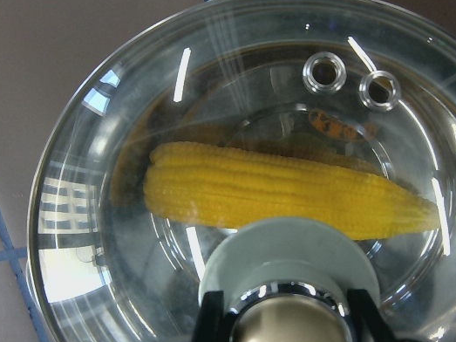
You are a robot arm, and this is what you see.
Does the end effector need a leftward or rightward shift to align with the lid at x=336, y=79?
right
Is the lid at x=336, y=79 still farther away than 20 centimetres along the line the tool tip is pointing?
No
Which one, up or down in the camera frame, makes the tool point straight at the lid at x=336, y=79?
up
